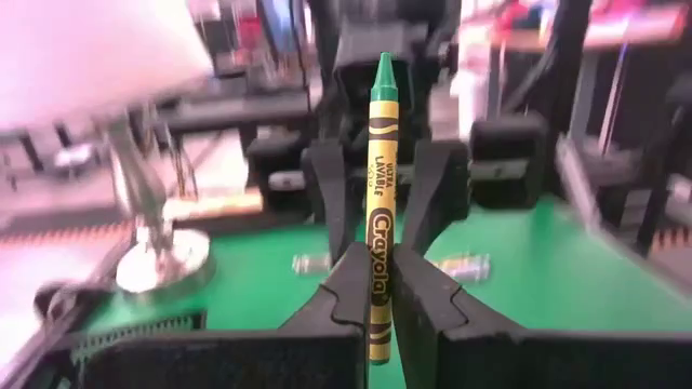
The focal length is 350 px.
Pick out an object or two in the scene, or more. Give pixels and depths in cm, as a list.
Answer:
- green crayon [380,162]: 10.1 cm

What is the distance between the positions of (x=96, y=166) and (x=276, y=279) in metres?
4.468

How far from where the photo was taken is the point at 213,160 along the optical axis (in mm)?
3571

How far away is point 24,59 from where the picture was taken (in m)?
0.281

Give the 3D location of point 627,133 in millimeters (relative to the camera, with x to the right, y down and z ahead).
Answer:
(1911, -442, 2377)

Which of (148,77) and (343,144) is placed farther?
(148,77)

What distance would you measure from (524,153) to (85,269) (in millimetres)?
2647

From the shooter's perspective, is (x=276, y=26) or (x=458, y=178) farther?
(x=276, y=26)

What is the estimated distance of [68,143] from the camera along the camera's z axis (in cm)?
413.0

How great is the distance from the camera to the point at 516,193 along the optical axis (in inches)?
8.77

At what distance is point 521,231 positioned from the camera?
1.779ft

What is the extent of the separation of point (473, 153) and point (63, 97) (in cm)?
33.4

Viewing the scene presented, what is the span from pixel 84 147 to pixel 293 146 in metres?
4.886

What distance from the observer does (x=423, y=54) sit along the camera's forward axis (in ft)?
0.671

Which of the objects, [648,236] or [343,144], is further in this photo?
[648,236]

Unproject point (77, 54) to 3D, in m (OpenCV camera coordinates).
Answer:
(-0.229, -0.121, 0.292)

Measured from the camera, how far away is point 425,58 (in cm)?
20.6

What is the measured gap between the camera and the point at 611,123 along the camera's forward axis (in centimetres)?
242.1
